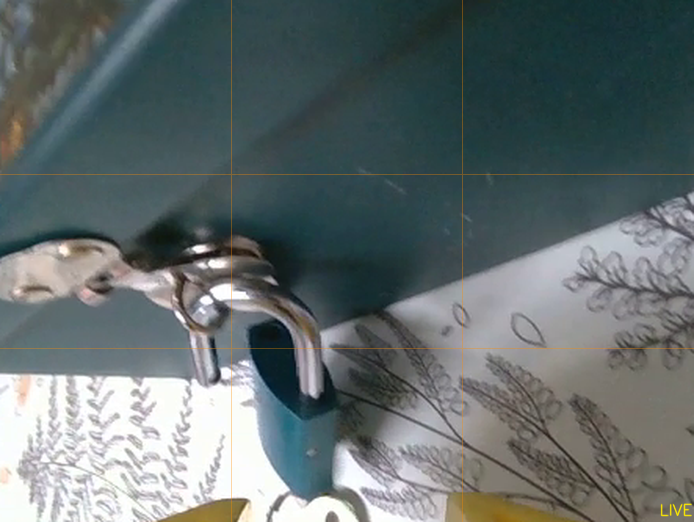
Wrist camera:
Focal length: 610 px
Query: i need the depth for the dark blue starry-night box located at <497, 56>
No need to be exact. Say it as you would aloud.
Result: Five centimetres.
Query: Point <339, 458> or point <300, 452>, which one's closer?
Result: Point <300, 452>.
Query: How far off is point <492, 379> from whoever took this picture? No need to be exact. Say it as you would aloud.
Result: Ten centimetres.
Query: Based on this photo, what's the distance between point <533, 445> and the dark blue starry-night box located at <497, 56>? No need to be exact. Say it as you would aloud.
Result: Six centimetres.
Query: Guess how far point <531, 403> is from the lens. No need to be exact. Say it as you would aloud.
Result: Ten centimetres.
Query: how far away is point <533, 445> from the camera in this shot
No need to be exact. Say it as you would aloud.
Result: Nine centimetres.
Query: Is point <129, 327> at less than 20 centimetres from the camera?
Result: Yes.
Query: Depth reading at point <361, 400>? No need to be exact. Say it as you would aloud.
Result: Twelve centimetres.
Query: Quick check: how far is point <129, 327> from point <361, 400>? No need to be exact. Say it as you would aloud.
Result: Five centimetres.
